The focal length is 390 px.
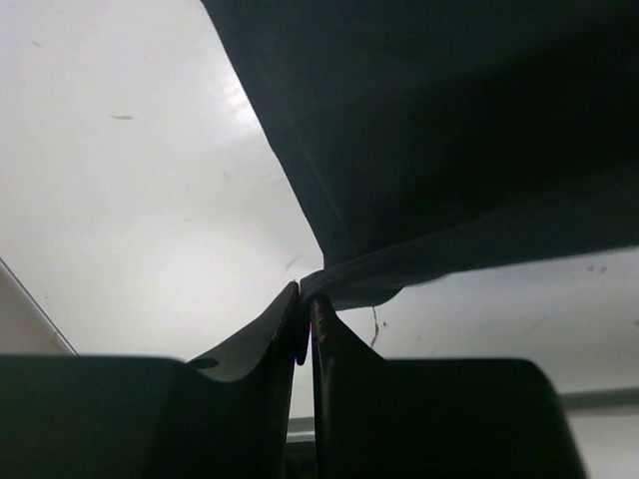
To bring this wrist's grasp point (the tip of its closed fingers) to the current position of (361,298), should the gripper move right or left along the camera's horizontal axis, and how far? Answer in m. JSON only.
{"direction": "right", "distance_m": 0.031}

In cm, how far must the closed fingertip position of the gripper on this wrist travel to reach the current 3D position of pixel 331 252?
8.0

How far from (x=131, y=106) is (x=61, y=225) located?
0.115 meters

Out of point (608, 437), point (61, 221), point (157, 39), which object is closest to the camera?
point (157, 39)

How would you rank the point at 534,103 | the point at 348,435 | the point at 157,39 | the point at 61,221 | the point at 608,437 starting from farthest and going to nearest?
the point at 61,221 → the point at 608,437 → the point at 157,39 → the point at 534,103 → the point at 348,435

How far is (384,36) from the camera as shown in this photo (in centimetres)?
16.8

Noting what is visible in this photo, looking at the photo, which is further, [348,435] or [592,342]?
[592,342]

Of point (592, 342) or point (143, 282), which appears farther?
point (143, 282)

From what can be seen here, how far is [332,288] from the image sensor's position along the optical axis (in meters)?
0.205

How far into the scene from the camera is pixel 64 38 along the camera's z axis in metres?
0.209

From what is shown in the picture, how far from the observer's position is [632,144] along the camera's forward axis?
0.162 metres

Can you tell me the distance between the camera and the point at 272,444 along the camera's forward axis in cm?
6.7

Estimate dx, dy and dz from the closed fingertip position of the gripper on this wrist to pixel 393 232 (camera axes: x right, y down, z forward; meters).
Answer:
(0.046, -0.023, 0.061)

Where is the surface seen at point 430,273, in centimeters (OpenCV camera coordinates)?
(6.1, 1.7, 21.7)

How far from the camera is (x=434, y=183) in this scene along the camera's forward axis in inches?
7.58

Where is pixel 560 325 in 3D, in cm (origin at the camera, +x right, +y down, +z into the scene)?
(13.2, 4.5, 21.2)

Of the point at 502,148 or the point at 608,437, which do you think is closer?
the point at 502,148

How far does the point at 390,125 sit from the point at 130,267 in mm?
204

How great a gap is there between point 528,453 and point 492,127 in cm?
17.1

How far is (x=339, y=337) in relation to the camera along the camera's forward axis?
9.0 cm

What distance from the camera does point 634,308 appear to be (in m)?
0.198

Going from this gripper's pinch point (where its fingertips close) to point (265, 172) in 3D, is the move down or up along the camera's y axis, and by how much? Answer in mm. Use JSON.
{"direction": "up", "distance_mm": 56}

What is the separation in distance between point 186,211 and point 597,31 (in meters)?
0.219

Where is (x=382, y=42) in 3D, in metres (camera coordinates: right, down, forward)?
(0.028, -0.087, 0.169)

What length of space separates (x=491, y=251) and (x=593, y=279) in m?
0.052

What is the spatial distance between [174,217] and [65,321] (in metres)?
0.168

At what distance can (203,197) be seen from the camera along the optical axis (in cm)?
23.3
